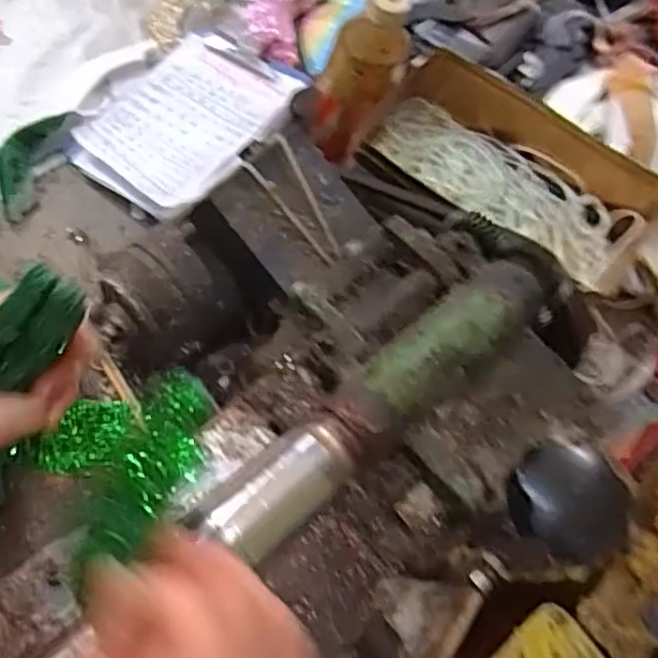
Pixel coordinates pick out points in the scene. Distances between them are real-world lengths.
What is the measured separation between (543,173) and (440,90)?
0.387 feet

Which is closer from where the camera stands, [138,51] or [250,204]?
[250,204]

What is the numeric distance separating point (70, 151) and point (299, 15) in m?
0.324

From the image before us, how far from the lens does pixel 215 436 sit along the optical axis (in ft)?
1.143

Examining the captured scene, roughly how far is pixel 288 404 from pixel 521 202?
316 millimetres

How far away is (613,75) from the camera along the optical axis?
0.673 meters

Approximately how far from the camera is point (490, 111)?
614 mm

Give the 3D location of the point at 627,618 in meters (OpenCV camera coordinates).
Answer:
(0.352, 0.355, 0.967)

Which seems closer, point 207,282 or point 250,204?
point 250,204

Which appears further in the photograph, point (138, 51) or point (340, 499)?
point (138, 51)

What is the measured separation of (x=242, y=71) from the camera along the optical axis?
65.3cm

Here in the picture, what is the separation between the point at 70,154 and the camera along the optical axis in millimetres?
595

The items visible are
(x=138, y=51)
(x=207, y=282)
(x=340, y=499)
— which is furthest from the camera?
(x=138, y=51)

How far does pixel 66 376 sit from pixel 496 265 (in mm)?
234

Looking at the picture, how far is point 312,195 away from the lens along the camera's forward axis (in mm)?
412

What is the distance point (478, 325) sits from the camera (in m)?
0.351

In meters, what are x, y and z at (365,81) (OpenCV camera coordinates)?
(0.027, -0.225, 0.592)

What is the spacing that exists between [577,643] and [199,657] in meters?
0.884

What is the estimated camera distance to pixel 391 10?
0.544 meters

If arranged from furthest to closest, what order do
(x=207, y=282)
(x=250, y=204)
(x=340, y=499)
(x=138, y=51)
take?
(x=138, y=51)
(x=207, y=282)
(x=250, y=204)
(x=340, y=499)

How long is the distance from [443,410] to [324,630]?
0.411 feet

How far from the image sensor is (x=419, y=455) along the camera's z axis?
1.098 ft

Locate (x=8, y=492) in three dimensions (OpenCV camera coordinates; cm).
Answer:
(-25.3, 12.7, 48.6)
